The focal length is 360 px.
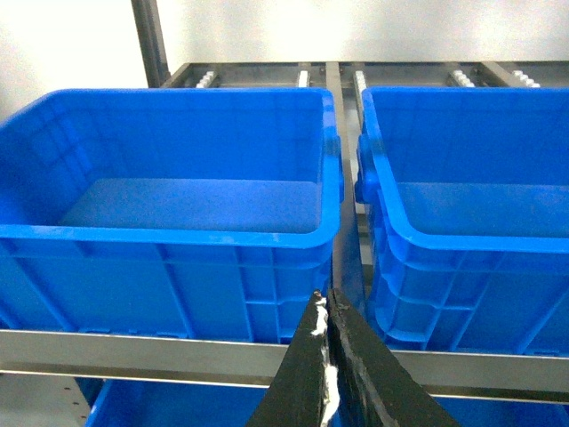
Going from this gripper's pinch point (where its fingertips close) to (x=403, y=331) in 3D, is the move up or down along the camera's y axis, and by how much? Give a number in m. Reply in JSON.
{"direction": "down", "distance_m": 0.086}

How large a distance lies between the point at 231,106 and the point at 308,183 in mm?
174

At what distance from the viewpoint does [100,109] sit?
553 mm

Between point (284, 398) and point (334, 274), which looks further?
point (334, 274)

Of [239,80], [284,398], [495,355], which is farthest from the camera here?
[239,80]

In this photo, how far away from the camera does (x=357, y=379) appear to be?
0.240 ft

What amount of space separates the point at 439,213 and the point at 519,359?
0.808ft

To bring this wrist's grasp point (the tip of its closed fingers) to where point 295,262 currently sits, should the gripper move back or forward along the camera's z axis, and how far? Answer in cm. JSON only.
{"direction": "forward", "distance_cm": 19.4}

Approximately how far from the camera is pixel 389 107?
51.5cm

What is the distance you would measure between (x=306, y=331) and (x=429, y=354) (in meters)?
0.322

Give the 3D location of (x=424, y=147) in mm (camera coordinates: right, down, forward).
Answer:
(208, -119, 553)

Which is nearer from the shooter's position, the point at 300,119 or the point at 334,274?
the point at 334,274

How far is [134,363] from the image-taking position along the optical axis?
40.7cm

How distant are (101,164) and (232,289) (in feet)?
1.414

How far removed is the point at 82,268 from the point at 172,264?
8.7cm

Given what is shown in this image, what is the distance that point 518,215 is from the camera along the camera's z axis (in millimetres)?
537

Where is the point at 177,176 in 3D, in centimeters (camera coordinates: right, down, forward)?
(-19.8, -8.2, 61.9)

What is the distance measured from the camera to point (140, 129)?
56.9 centimetres

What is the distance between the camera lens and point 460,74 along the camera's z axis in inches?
40.52

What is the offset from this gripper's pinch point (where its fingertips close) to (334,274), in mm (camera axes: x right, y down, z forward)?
(44, 39, 330)

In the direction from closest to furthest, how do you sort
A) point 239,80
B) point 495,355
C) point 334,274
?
point 495,355, point 334,274, point 239,80

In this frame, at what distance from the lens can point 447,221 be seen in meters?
0.531

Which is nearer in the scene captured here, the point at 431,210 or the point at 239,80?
the point at 431,210

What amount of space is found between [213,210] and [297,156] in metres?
0.159

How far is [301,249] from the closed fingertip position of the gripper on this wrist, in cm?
18.3

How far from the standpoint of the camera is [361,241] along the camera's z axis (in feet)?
1.628

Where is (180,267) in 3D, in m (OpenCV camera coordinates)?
(-0.095, 0.038, 0.305)
